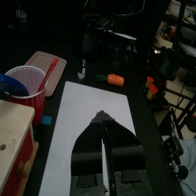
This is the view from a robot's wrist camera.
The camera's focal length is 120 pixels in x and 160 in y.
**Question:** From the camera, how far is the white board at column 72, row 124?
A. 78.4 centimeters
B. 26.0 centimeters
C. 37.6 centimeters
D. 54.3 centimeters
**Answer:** C

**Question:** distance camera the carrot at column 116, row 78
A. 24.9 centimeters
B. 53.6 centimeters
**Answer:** B

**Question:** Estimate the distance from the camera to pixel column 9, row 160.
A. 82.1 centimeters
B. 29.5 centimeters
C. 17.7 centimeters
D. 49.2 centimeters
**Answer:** C

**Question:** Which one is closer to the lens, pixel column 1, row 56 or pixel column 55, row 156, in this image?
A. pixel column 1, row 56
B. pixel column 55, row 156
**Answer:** B

